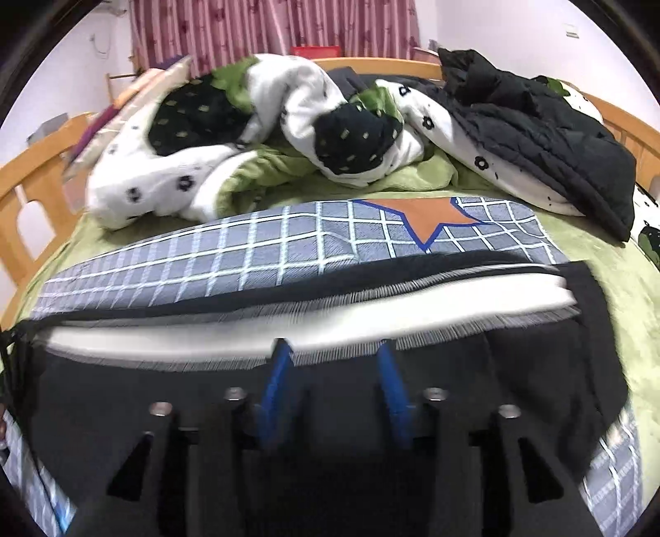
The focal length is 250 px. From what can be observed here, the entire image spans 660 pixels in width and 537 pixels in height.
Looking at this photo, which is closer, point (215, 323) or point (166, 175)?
point (215, 323)

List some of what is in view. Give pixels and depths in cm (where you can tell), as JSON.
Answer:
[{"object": "black pants", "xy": [124, 393]}, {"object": "checked cloth", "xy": [198, 264], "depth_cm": 28.3}, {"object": "rumpled quilt", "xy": [289, 124], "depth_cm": 27.2}, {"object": "black jacket", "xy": [545, 136]}]

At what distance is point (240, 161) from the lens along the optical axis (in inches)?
12.36

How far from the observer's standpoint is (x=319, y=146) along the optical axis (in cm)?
30.2

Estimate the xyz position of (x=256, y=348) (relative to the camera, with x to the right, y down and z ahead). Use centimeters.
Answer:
(-6.4, 5.5, 19.6)

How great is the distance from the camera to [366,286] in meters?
0.213

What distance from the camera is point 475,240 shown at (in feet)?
0.919

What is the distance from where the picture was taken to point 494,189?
0.362m

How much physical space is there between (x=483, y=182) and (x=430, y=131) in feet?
0.420

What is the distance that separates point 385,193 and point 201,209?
0.935 ft

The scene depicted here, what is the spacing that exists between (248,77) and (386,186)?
278mm

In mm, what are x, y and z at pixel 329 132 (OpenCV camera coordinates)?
(-7, -187, 281)

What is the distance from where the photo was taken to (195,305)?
227 millimetres

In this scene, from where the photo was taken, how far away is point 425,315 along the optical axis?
0.622ft

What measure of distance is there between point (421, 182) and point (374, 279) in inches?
10.25

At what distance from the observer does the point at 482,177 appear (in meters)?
0.364

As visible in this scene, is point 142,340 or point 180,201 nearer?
point 142,340

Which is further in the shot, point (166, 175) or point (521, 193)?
point (521, 193)
